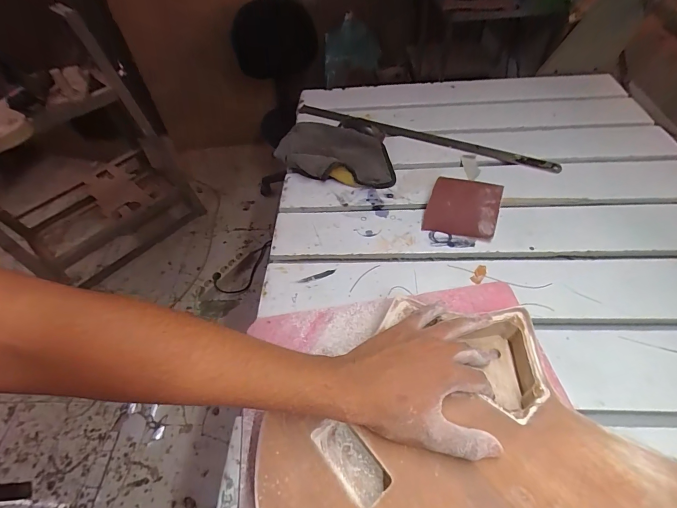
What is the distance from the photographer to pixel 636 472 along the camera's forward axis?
10.65 inches

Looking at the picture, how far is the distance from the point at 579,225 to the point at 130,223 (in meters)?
1.797

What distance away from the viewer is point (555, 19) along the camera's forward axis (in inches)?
44.60

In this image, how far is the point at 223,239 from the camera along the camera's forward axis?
1685 mm

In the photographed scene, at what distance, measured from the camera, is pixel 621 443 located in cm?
28.4

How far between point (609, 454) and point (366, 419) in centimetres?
20.1

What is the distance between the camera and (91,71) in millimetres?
1342

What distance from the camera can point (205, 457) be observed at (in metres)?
1.070

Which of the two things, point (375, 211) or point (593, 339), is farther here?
point (375, 211)

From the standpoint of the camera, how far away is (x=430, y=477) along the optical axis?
280 mm

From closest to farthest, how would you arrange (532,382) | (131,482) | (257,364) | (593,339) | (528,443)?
(257,364)
(528,443)
(532,382)
(593,339)
(131,482)

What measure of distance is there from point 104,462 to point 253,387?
1.202 m

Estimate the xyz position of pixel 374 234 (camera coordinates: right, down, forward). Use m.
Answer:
(0.054, -0.030, 0.520)

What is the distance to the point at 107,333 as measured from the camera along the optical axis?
0.703 feet

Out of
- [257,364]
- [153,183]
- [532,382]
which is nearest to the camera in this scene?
[257,364]

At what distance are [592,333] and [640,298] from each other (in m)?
0.081

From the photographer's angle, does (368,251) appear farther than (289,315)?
Yes

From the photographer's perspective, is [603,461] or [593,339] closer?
[603,461]

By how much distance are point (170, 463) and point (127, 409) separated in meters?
0.252

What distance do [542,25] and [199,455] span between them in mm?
1828

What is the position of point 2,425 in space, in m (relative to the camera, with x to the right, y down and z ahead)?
(-1.137, 0.582, 1.157)

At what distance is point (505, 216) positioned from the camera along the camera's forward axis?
50.9 cm

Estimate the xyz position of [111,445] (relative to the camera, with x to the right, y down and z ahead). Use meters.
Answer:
(-0.733, 0.617, 1.102)
